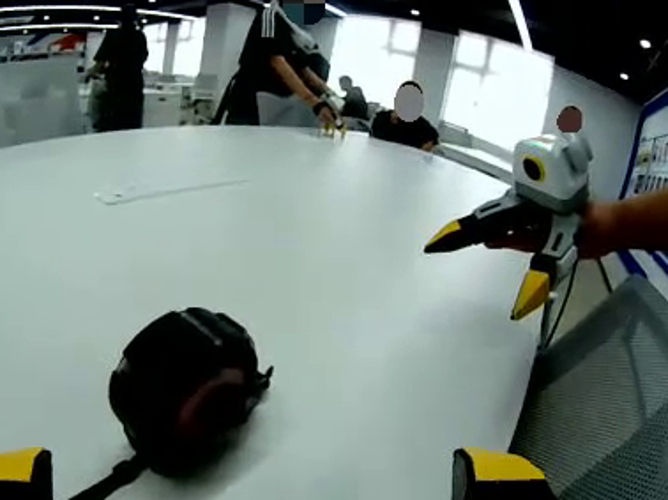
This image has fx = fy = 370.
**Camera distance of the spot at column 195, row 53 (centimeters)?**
Its depth is about 549.9 centimeters.

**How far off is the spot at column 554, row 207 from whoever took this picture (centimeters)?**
Somewhere near 32.8 centimeters.

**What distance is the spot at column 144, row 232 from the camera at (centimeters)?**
Looks like 42.6 centimeters.

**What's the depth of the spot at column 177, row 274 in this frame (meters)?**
Roughly 0.359 meters from the viewpoint.

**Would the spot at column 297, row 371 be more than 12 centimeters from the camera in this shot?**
yes

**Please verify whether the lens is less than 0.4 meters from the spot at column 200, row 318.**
yes

